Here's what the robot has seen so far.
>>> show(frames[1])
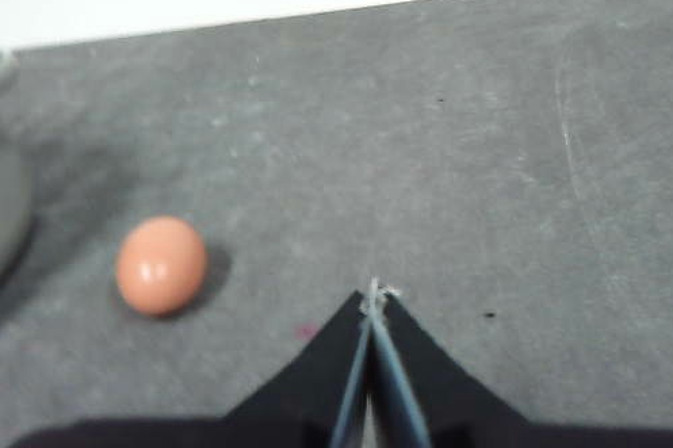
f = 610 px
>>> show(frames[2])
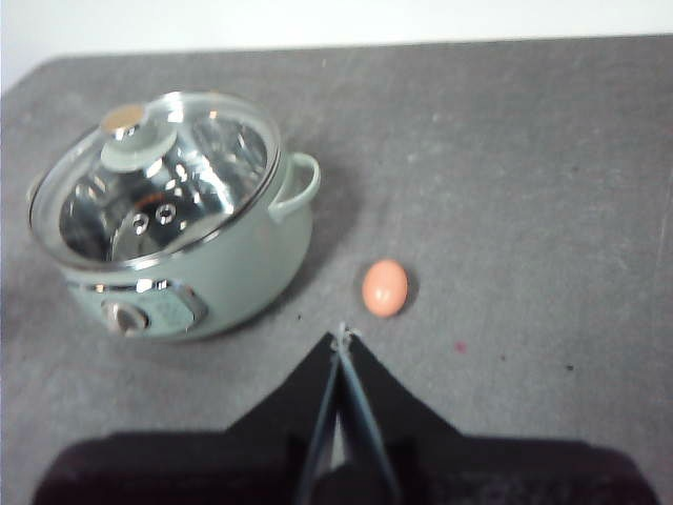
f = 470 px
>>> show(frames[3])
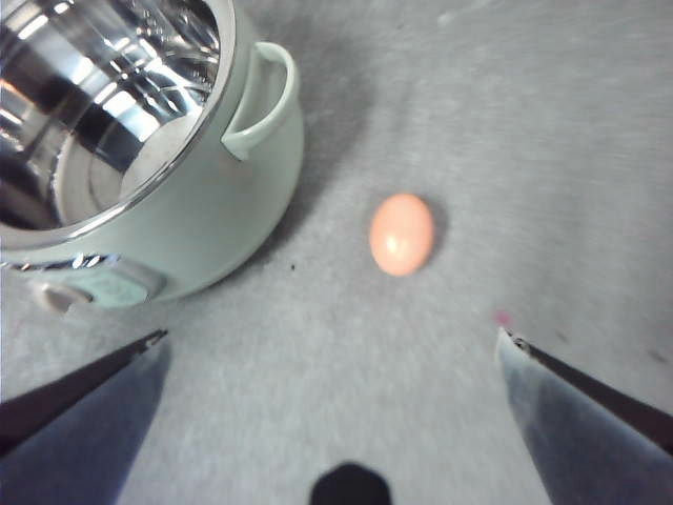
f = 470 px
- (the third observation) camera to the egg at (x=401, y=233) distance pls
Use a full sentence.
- The egg at (x=401, y=233) has a depth from the camera of 318 mm.
